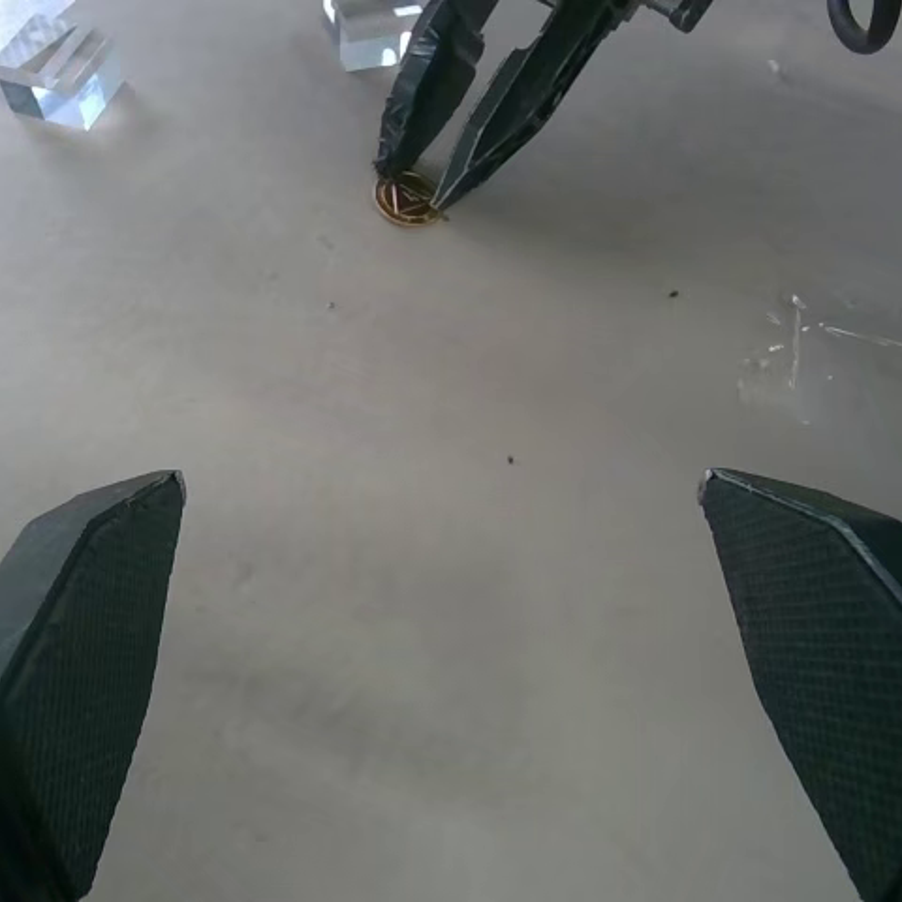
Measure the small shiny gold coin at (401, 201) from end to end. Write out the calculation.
Physical size ≈ 1.9 cm
Edge pixels: (376, 206), (433, 195)
Size in the image = √((433 - 376)² + (206 - 195)²) = 58 px
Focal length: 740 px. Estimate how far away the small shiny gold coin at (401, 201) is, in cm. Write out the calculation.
Depth = focal length × physical size / size in the image = 740 × 1.9 / 58 = 24.2 cm
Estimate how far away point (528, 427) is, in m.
0.192
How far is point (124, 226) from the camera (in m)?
0.218
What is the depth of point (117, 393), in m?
0.188
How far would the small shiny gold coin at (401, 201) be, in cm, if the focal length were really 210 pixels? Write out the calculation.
Depth = focal length × physical size / size in the image = 210 × 1.9 / 58 = 6.9 cm
